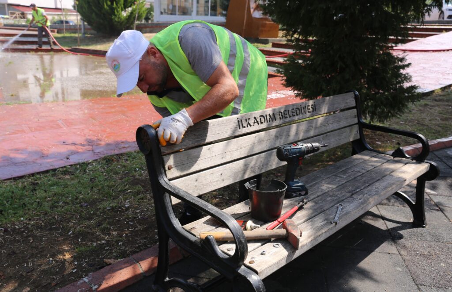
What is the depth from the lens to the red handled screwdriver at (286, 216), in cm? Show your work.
Opposite edges: (267, 230), (307, 200)
Physical size parallel to the image plane: about 30.4 cm
Size in the image = sqrt((307 - 267)^2 + (230 - 200)^2) = 50 px
Focal length: about 390 px
Depth = focal length * physical size / size in the image = 390 * 30.4 / 50 = 237.1 cm
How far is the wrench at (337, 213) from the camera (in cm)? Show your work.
Opposite edges: (341, 203), (333, 224)
Physical size parallel to the image plane: about 13.5 cm
Size in the image = sqrt((341 - 333)^2 + (224 - 203)^2) = 22 px
Depth = focal length * physical size / size in the image = 390 * 13.5 / 22 = 239.3 cm
